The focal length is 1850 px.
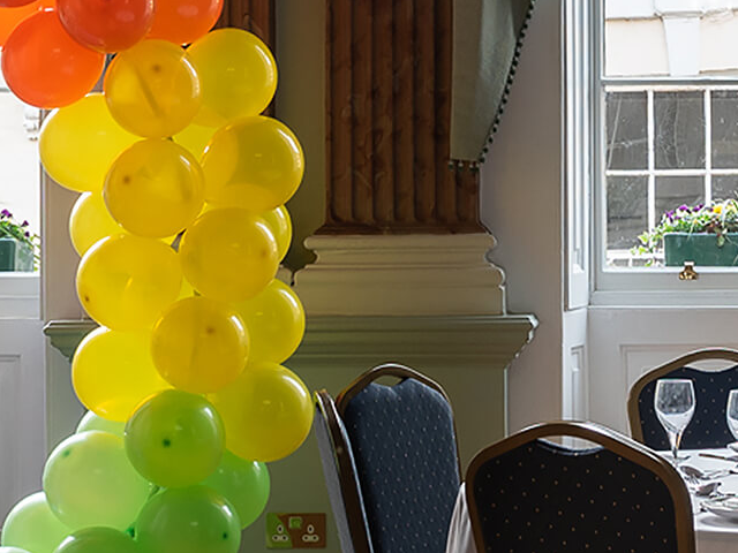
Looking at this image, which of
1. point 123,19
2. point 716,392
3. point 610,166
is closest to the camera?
point 123,19

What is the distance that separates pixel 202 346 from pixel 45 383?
1401 mm

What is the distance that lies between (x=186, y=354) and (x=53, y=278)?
46.1 inches

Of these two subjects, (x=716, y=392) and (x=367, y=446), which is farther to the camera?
(x=716, y=392)

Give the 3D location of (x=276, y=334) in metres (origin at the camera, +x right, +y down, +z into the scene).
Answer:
(-0.17, 0.10, 3.30)

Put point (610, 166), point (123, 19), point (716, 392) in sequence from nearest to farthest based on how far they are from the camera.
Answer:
point (123, 19) < point (716, 392) < point (610, 166)

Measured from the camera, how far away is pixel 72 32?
3.08m

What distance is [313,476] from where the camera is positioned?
4.18m

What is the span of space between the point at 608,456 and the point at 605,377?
7.39 ft

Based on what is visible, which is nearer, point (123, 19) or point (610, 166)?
point (123, 19)

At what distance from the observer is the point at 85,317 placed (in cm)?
414

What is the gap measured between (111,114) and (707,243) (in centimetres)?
193

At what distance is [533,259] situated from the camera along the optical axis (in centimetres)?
421

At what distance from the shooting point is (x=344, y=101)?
415 cm

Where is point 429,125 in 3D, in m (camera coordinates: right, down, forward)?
(0.14, -0.34, 4.15)

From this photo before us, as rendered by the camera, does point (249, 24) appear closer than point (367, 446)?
No

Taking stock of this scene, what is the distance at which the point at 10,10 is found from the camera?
333 cm

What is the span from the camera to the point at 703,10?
4602 mm

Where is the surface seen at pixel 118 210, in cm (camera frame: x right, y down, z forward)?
(-42, -11, 309)

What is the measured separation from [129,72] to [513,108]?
1334mm

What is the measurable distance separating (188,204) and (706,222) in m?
1.90

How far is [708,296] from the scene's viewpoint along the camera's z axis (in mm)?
4579

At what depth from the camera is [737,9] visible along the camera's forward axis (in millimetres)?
4601
